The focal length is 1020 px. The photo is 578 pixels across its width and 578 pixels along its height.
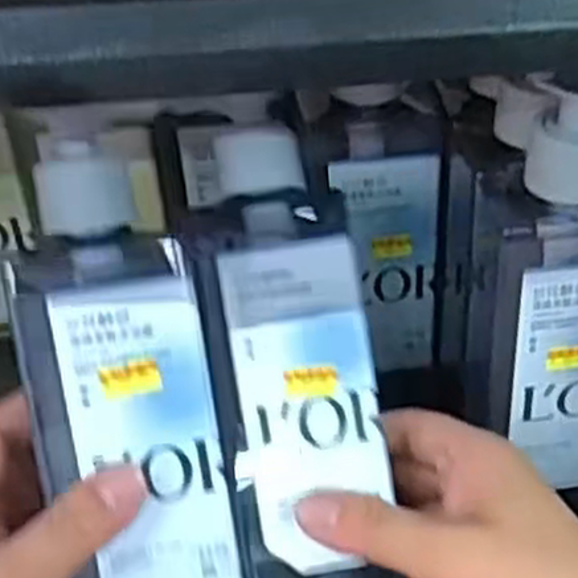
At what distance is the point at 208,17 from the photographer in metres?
0.290

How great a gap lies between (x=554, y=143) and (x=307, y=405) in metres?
0.145

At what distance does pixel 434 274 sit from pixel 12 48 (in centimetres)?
29.1

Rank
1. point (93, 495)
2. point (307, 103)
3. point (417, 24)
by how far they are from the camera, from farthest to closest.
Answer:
point (307, 103) > point (93, 495) > point (417, 24)

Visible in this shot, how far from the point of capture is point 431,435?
0.436 m

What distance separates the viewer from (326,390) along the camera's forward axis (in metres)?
0.417

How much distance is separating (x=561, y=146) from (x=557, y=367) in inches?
3.89

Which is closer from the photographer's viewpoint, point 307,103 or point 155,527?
point 155,527

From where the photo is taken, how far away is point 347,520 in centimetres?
39.5

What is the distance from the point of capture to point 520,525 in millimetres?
382

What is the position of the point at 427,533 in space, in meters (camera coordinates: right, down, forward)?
(0.054, 0.095, 0.386)

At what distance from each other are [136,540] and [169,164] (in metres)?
0.215

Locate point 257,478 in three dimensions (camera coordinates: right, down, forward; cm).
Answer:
(-1.3, 7.8, 41.7)

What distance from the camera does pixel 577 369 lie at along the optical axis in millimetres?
443

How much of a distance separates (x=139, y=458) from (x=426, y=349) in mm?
219

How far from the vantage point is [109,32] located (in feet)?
0.951

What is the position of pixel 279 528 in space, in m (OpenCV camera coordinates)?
(-0.004, 0.098, 0.416)

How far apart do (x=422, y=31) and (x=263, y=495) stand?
0.205 m

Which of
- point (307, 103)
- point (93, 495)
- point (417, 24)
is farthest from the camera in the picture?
point (307, 103)

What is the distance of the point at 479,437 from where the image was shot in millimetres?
421

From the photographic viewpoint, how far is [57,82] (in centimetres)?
29.2

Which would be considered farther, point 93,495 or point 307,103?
point 307,103

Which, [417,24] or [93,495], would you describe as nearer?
[417,24]
